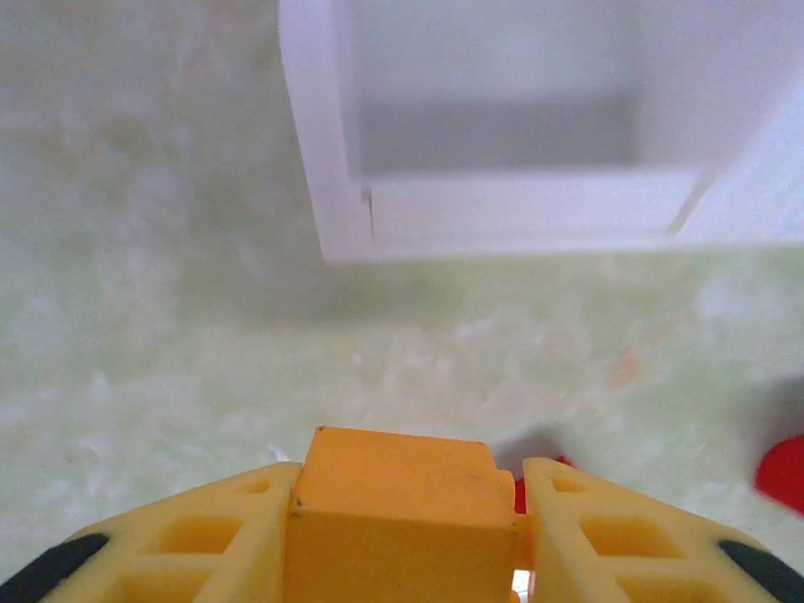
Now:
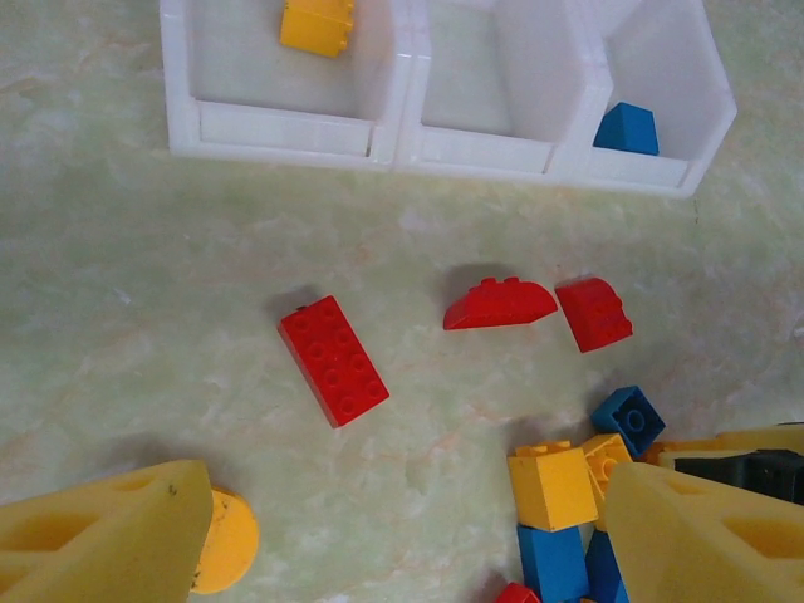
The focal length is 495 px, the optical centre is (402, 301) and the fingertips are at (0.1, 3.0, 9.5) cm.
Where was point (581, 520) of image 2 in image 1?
out of view
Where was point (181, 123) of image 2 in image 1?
[339, 213]
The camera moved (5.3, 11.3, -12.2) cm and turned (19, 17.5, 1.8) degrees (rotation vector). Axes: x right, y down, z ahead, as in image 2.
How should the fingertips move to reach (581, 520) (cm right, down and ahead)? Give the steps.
Match in image 1: out of view, so can't triangulate
Depth by eye ≈ 26.6 cm
Right of the camera ≈ 9.7 cm
Down from the camera ≈ 11.9 cm
From the fingertips = (right, down, depth) - fingertips = (9.7, 11.9, 26.6) - (0.1, 3.0, 9.5) = (9.6, 8.9, 17.1) cm
Is that point where the fingertips would close? no
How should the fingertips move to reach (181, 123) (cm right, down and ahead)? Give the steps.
Match in image 1: (339, 213)
Lens distortion: small
With the camera's turn undone = (339, 213) rotated by (-19, -17.5, -1.8) degrees = (172, 384)
Parallax in y = 384 - 123 = 261 px
Pixels from centre = 384 - 301 = 83 px
Depth = (focal length · move down - pixels from centre · move ahead) / parallax = (495 · 11.3 - 83 · (-12.2)) / 261 = (5593.5 - (-1012.6)) / 261 = 6606.1 / 261 = 25.3 cm
Right of the camera = (x - centre x) · depth / focal length = (181 - 402) · 25.3 / 495 = -11.3 cm
Down from the camera = (y - centre y) · depth / focal length = (123 - 301) · 25.3 / 495 = -9.1 cm
From the fingertips = (right, down, depth) - fingertips = (-11.3, -9.1, 25.3) - (0.1, 3.0, 9.5) = (-11.4, -12.1, 15.8) cm
Is that point where the fingertips would close? no
